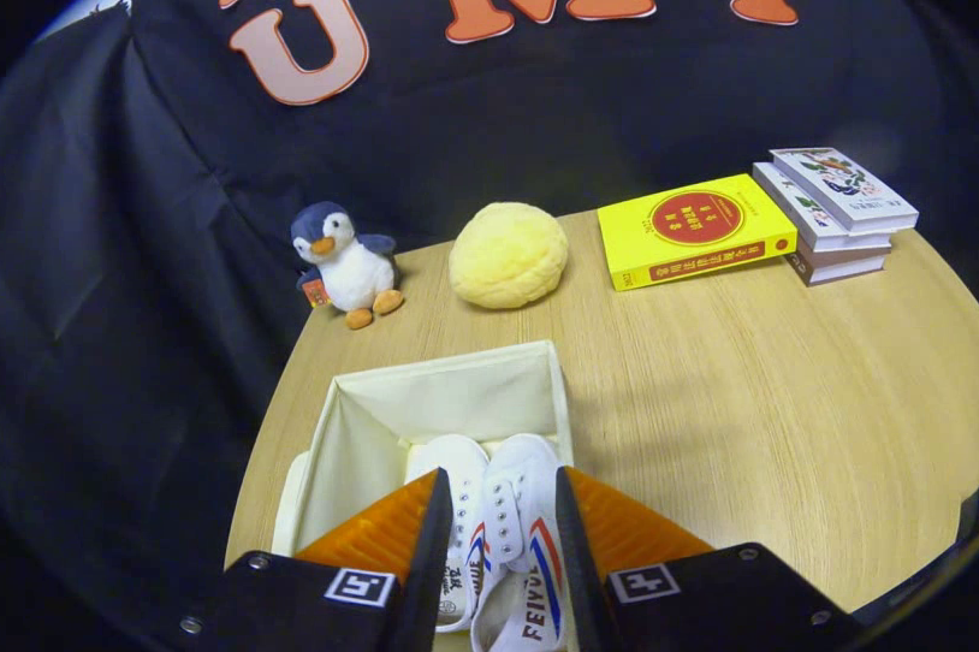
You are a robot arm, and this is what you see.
Operator: Against the cream fabric storage box located at x=439, y=367, is the yellow book nearer to or farther from the camera? Reply closer or farther.
Robot: farther
Operator: Across the image, toward the penguin plush, which way does the round yellow cushion located at x=508, y=254 need to go? Left or right?
Robot: left
Operator: In this photo, which way must the cream fabric storage box located at x=439, y=367 travel vertically to reach the penguin plush: up or down?
Robot: up
Operator: For reaching the cream fabric storage box located at x=439, y=367, does the yellow book go up or down in the picture?
Robot: down
Operator: The yellow book stays where it is. Does the round yellow cushion located at x=508, y=254 need to be moved left or right to reach it?
Robot: right
Operator: is the round yellow cushion located at x=508, y=254 too wide for a gripper opening of 13 inches? (Y/N)
Robot: N
